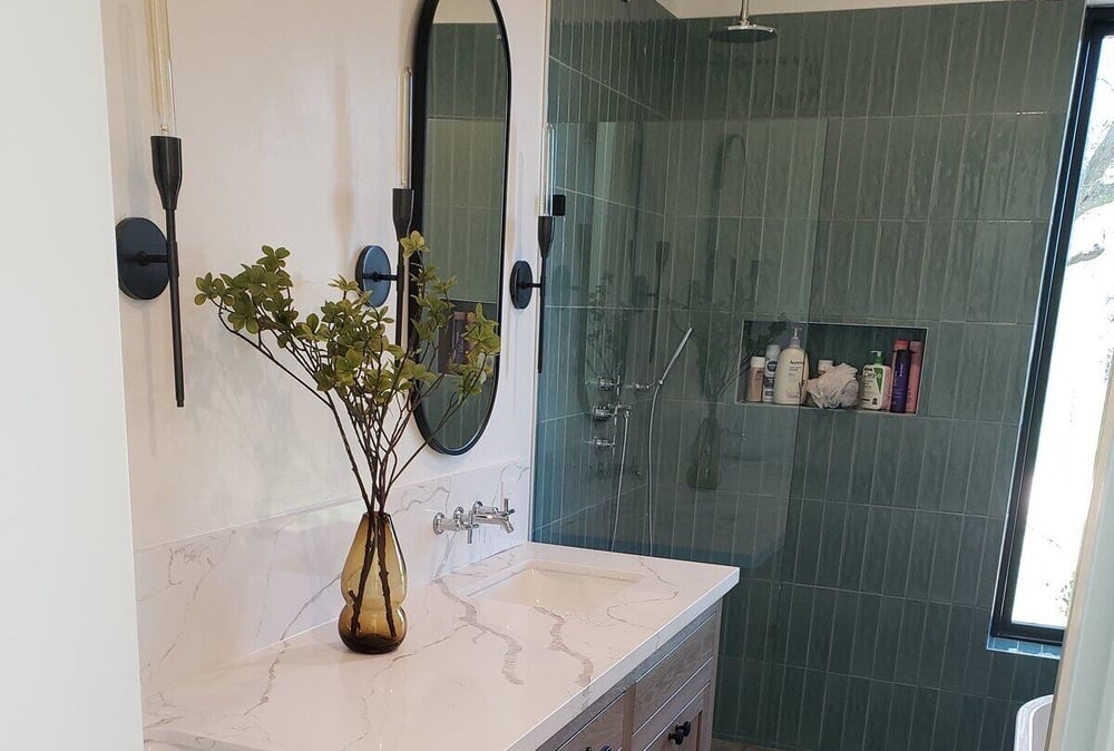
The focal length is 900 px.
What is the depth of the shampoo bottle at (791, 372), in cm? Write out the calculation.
Opposite edges: (796, 327), (789, 406)
True span: about 24.0 cm
Span in the image = sqrt((796 - 789)^2 + (406 - 327)^2) = 79 px
Depth = focal length * true span / span in the image = 900 * 24.0 / 79 = 273.4 cm
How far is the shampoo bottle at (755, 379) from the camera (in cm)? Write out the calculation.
Opposite edges: (757, 356), (753, 402)
True span: about 14.1 cm
Span in the image = sqrt((757 - 753)^2 + (402 - 356)^2) = 46 px
Depth = focal length * true span / span in the image = 900 * 14.1 / 46 = 275.9 cm
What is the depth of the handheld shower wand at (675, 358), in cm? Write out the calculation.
Opposite edges: (693, 327), (658, 386)
True span: about 21.0 cm
Span in the image = sqrt((693 - 658)^2 + (386 - 327)^2) = 69 px
Depth = focal length * true span / span in the image = 900 * 21.0 / 69 = 273.9 cm
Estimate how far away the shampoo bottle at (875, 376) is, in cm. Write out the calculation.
Opposite edges: (876, 350), (873, 410)
True span: about 20.2 cm
Span in the image = sqrt((876 - 873)^2 + (410 - 350)^2) = 60 px
Depth = focal length * true span / span in the image = 900 * 20.2 / 60 = 303.0 cm
